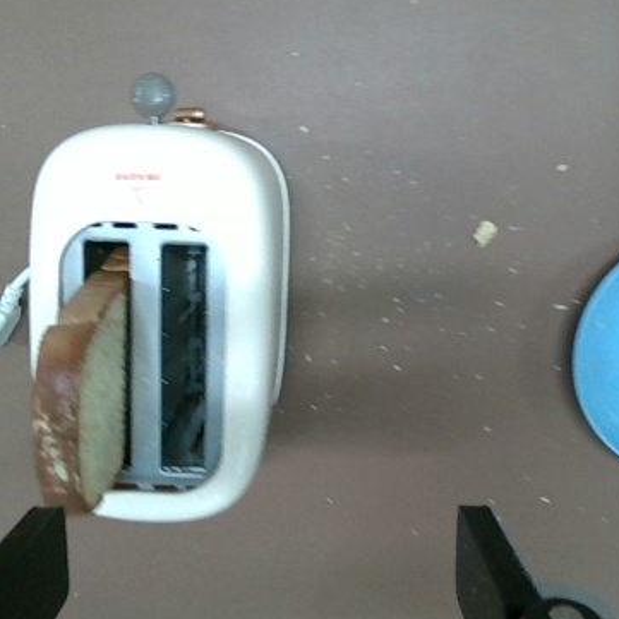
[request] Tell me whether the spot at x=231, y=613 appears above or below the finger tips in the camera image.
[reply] Below
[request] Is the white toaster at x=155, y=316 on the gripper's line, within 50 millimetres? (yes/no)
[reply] No
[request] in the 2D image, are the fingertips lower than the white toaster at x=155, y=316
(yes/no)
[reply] Yes
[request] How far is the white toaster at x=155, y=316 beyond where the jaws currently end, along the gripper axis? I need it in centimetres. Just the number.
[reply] 20
